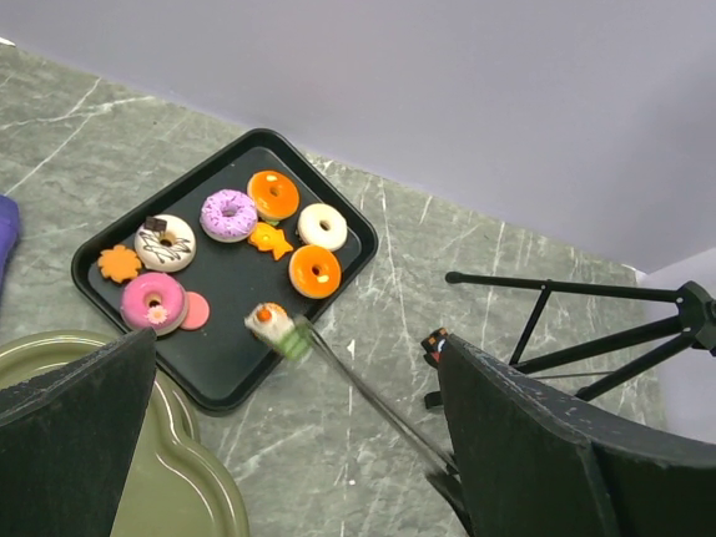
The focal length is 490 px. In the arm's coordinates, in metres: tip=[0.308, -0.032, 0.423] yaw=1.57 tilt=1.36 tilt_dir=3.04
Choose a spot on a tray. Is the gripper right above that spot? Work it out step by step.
Tray: pixel (218, 363)
Spot straight below the gripper: (143, 466)
Offset right in the image ≈ 0.064 m
Offset up in the image ≈ 0.114 m
Image right, in the arm's axes = (cos(yaw), sin(yaw)) = (cos(1.57), sin(1.57)) = (0.001, 1.000)
Image up, in the arm's axes = (-sin(yaw), cos(yaw)) = (-1.000, 0.001)
Move = offset right × image right + offset up × image up = 0.064 × (0.001, 1.000) + 0.114 × (-1.000, 0.001) = (-0.114, 0.064) m
Target = tip + move = (0.308, -0.032) + (-0.114, 0.064) = (0.194, 0.032) m
Distance to move = √((-0.114)² + 0.064²) = 0.131 m
Lined up (within 0.02 m)? 0.131 ≥ 0.02, so no
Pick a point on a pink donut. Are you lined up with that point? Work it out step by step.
Pink donut: pixel (155, 300)
Spot straight below the gripper: (143, 466)
Offset right in the image ≈ -0.017 m (as if seen from straight overhead; perspective puts the point's pixel right of the landing spot)
Offset up in the image ≈ 0.164 m
Image right, in the arm's axes = (cos(yaw), sin(yaw)) = (cos(1.57), sin(1.57)) = (0.001, 1.000)
Image up, in the arm's axes = (-sin(yaw), cos(yaw)) = (-1.000, 0.001)
Move = offset right × image right + offset up × image up = -0.017 × (0.001, 1.000) + 0.164 × (-1.000, 0.001) = (-0.164, -0.017) m
Target = tip + move = (0.308, -0.032) + (-0.164, -0.017) = (0.144, -0.049) m
Distance to move = √((-0.164)² + (-0.017)²) = 0.165 m
Lined up (within 0.02 m)? 0.165 ≥ 0.02, so no
